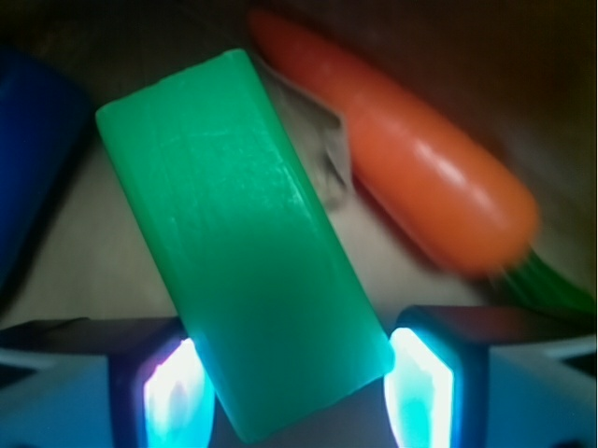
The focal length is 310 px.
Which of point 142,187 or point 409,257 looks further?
point 409,257

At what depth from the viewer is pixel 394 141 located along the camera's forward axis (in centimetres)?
8.5

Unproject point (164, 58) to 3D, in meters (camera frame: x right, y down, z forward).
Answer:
(-0.037, -0.053, 0.093)

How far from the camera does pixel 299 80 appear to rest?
0.090 meters

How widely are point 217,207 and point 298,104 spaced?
0.149 feet

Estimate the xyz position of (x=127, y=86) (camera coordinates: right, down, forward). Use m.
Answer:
(-0.049, -0.044, 0.093)

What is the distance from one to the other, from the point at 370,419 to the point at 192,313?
6.6 cm

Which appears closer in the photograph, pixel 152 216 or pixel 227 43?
pixel 152 216

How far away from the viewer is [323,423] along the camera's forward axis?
0.089m

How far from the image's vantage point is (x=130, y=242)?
0.092 m

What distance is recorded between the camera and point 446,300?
0.092m

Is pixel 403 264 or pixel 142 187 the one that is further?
pixel 403 264

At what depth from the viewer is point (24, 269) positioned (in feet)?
0.298

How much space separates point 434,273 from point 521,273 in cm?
2.5

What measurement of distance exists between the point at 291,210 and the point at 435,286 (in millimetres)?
56

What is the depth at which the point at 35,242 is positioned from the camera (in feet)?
0.299

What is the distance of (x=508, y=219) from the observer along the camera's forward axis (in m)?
0.082

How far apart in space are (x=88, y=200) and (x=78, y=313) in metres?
0.035

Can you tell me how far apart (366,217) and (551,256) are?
6.1cm

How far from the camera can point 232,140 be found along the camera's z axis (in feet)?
0.218

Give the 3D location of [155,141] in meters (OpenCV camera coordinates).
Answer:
(-0.028, -0.019, 0.066)
